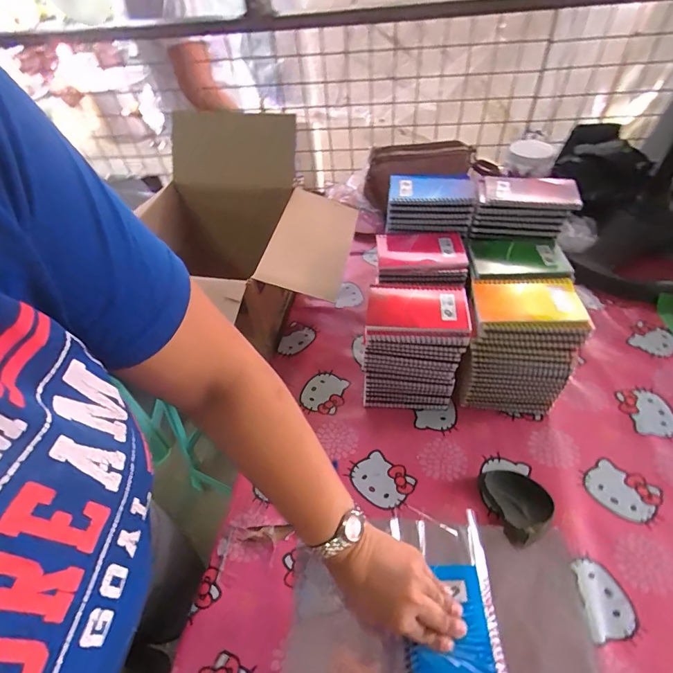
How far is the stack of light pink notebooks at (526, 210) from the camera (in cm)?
64.6
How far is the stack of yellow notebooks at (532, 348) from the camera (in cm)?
57.8
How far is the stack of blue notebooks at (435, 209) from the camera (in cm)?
66.7
